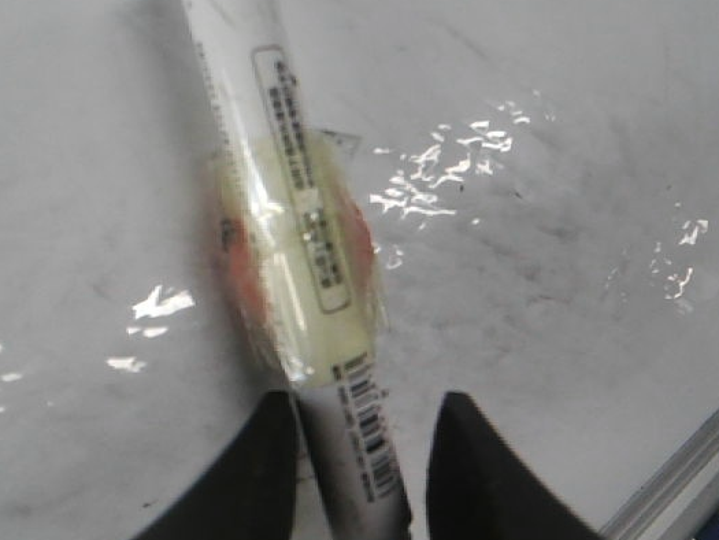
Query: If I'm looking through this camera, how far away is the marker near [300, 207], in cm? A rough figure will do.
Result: That's 10 cm.
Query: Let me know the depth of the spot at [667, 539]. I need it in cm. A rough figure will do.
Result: Maybe 18 cm.
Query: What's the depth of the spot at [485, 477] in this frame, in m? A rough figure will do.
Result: That's 0.09 m.
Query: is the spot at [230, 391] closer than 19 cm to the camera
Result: yep
